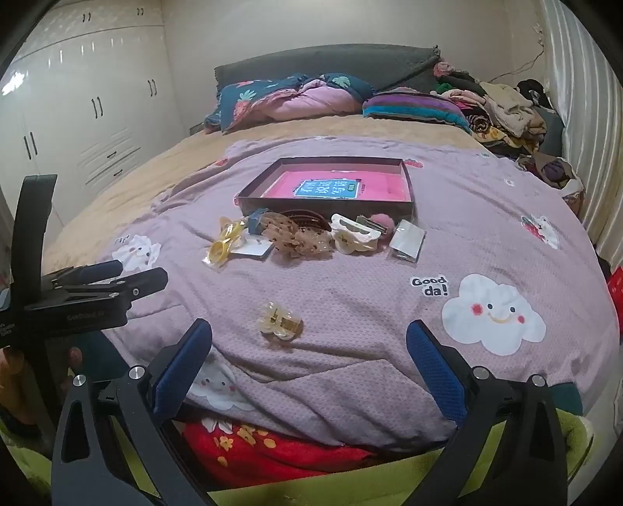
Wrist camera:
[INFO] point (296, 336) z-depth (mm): 242
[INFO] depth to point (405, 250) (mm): 295
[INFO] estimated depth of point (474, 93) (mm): 1155
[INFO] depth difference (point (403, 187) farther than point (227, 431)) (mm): 193
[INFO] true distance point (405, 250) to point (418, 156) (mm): 443
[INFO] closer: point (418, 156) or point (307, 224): point (307, 224)
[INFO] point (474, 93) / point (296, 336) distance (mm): 2031
